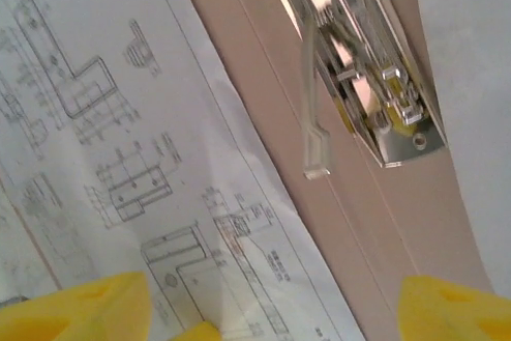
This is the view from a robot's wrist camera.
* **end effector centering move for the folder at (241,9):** 0.015 meters to the left, then 0.048 meters up
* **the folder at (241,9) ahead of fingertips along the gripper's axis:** 0.116 meters
